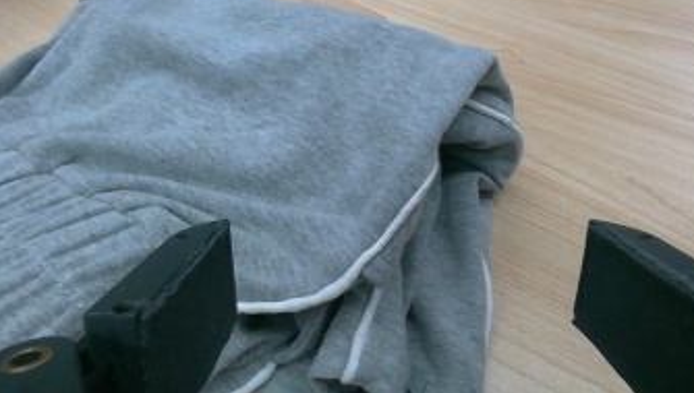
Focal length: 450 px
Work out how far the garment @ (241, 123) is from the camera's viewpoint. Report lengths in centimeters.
Estimated at 15.9 cm.
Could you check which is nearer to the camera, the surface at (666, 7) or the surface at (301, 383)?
The surface at (301, 383), I think.
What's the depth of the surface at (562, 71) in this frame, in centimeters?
It's roughly 24.1 cm from the lens.
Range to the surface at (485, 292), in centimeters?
It's about 15.6 cm away.
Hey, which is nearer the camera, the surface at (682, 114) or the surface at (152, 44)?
That's the surface at (152, 44).
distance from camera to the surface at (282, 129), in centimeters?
Around 15.0 cm.
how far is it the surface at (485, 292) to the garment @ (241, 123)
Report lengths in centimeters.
Roughly 10.4 cm in a straight line.
